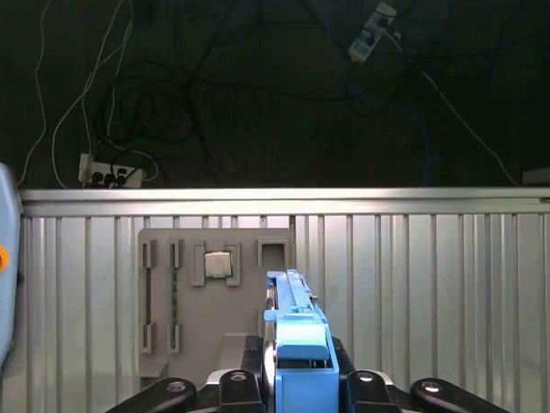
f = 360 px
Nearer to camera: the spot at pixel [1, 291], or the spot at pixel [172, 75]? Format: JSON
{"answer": "spot at pixel [1, 291]"}
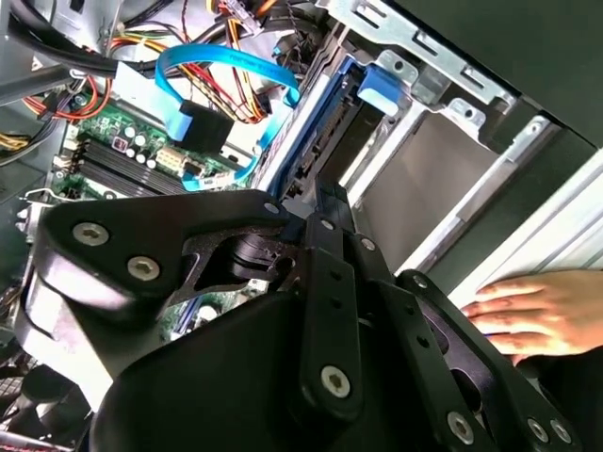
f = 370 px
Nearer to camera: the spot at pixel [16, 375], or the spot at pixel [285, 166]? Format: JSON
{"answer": "spot at pixel [285, 166]"}
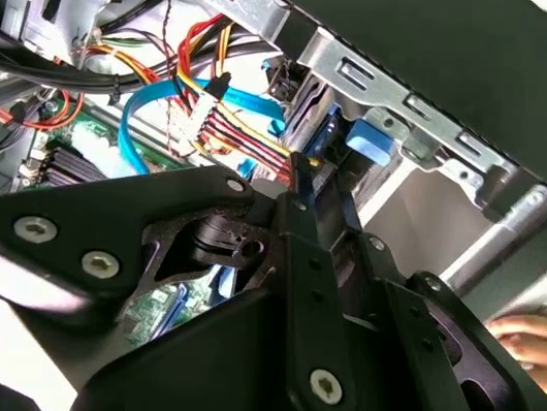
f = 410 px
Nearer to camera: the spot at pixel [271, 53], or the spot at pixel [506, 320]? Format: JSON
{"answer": "spot at pixel [271, 53]"}
